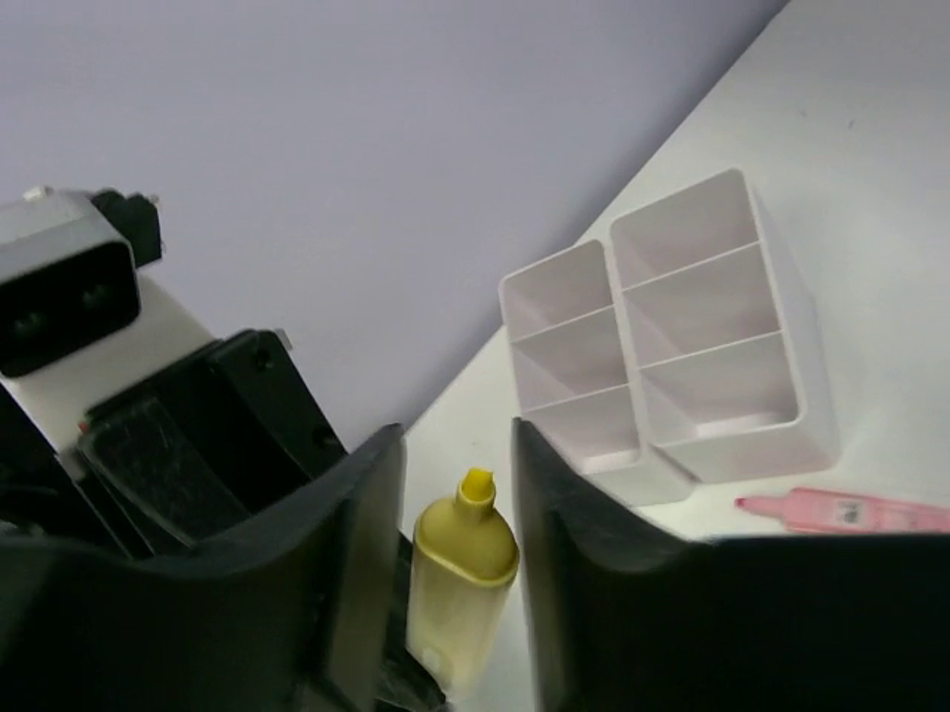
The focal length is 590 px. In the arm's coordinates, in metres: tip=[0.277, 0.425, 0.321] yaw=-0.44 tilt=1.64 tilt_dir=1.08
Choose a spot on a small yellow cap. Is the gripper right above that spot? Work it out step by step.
Small yellow cap: at (477, 485)
Spot straight below the gripper: (823, 692)
Offset right in the image ~ 0.019 m, after correcting for the viewing angle (in raw pixels, the point is left of the landing spot)
Offset up in the image ~ -0.030 m, after correcting for the viewing angle (in raw pixels, the point is above the landing spot)
Image right, in the arm's axes = (cos(yaw), sin(yaw)) = (cos(-0.44), sin(-0.44)) = (0.905, -0.426)
Image up, in the arm's axes = (-sin(yaw), cos(yaw)) = (0.426, 0.905)
Move = offset right * image right + offset up * image up = 0.019 * (0.905, -0.426) + (-0.030) * (0.426, 0.905) = (0.004, -0.035) m
Target = tip + move = (0.277, 0.425) + (0.004, -0.035) = (0.281, 0.390) m
Distance to move = sqrt(0.004**2 + (-0.035)**2) = 0.035 m
Lined up (within 0.02 m)? 0.035 >= 0.02, so no
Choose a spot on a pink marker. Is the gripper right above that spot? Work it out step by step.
Pink marker: at (806, 511)
Spot straight below the gripper: (823, 692)
Offset right in the image ~ 0.032 m, after correcting for the viewing angle (in raw pixels, the point is left of the landing spot)
Offset up in the image ~ 0.088 m
Image right, in the arm's axes = (cos(yaw), sin(yaw)) = (cos(-0.44), sin(-0.44)) = (0.905, -0.426)
Image up, in the arm's axes = (-sin(yaw), cos(yaw)) = (0.426, 0.905)
Move = offset right * image right + offset up * image up = 0.032 * (0.905, -0.426) + 0.088 * (0.426, 0.905) = (0.066, 0.066) m
Target = tip + move = (0.277, 0.425) + (0.066, 0.066) = (0.343, 0.491) m
Distance to move = sqrt(0.066**2 + 0.066**2) = 0.093 m
Lined up (within 0.02 m)? 0.093 >= 0.02, so no
